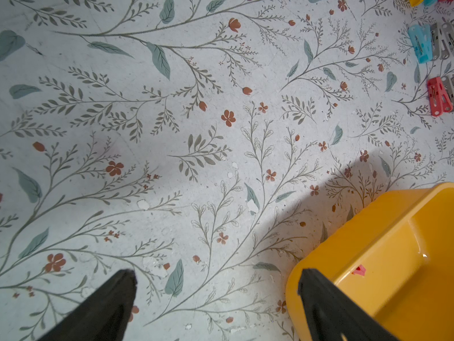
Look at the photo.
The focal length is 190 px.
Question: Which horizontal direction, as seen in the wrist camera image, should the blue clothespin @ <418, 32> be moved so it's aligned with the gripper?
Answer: left

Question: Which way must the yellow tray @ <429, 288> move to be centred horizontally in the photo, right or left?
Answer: left

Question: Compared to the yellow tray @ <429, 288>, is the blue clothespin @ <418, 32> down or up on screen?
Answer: up

